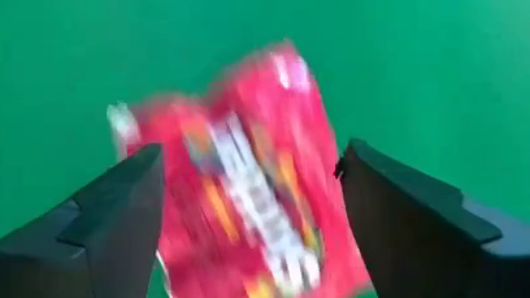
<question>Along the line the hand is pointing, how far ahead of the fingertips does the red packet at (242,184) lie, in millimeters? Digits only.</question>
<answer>23</answer>
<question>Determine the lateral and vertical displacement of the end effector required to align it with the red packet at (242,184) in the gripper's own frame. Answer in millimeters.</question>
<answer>left by 3, down by 23</answer>
